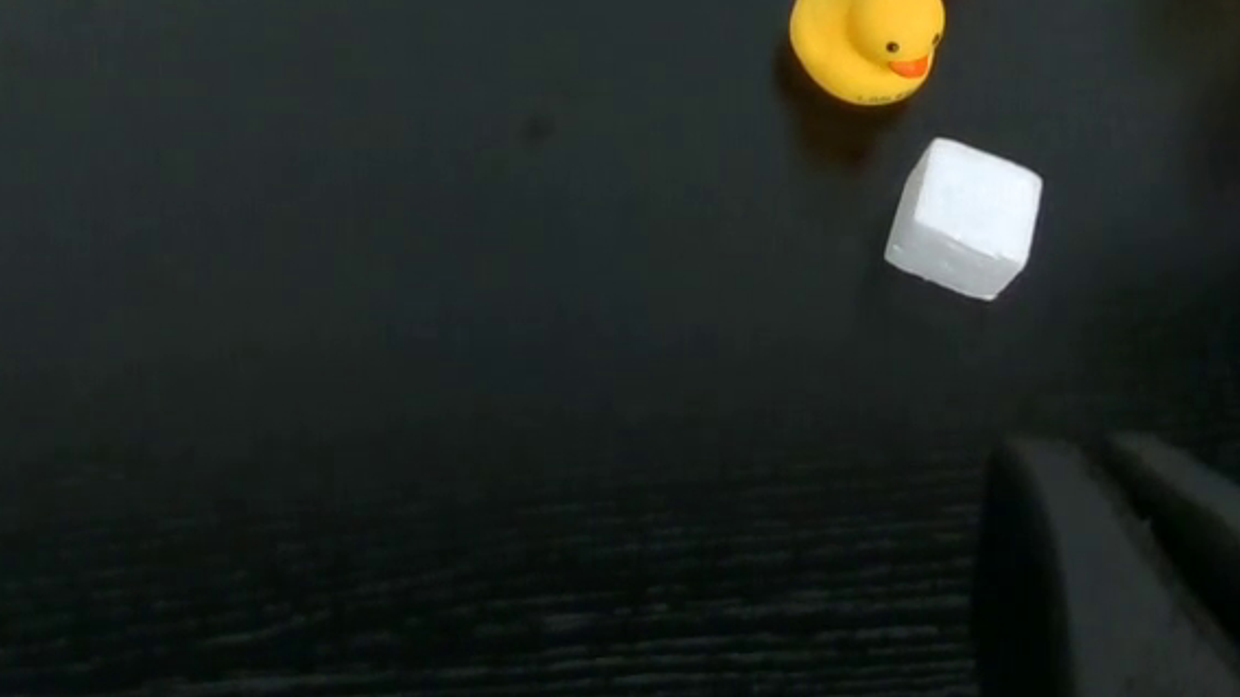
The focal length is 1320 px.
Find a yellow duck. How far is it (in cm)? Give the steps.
Position in the image: (867, 18)
Edges: (795, 1), (934, 60)
Size in the image = √((934 - 795)² + (60 - 1)²) = 151 px
Actual size ≈ 5.3 cm
Distance from the camera = focal length × actual size / size in the image = 1320 × 5.3 / 151 = 46.3 cm
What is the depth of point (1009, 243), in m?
0.413
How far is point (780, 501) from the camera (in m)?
0.386
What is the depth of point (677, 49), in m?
0.467
